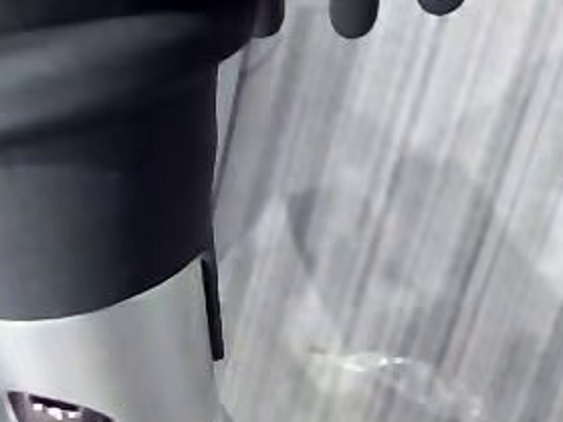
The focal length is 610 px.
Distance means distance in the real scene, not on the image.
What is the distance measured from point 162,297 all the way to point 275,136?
0.656 m

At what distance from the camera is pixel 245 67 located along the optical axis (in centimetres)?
71.6

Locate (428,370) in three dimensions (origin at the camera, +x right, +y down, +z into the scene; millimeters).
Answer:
(149, 161, 646)

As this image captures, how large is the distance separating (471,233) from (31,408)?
0.590m

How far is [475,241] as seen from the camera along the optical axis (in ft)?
2.007

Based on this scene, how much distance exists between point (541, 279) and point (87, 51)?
60.2 centimetres

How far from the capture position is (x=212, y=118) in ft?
0.203

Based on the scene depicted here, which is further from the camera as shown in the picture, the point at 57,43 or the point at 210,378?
the point at 210,378

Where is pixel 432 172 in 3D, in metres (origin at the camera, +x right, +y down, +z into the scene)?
(0.152, -0.040, 0.624)

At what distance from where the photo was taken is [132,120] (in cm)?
5.1

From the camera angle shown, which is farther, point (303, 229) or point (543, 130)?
point (303, 229)

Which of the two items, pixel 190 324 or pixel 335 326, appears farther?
pixel 335 326

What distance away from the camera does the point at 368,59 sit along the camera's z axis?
64.6 cm

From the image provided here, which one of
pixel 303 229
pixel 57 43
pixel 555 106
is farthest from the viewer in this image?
pixel 303 229

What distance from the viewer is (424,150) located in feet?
2.057

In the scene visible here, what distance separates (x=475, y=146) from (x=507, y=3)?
0.138 meters

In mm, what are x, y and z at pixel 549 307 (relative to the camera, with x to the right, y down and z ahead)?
(247, 88, 586)

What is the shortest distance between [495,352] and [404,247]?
130 millimetres

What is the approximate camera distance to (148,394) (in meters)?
0.063

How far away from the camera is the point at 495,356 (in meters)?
0.613

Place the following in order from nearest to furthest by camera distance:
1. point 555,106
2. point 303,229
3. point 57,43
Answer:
point 57,43, point 555,106, point 303,229

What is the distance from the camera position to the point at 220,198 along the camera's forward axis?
2.485 ft

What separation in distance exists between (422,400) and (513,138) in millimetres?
282
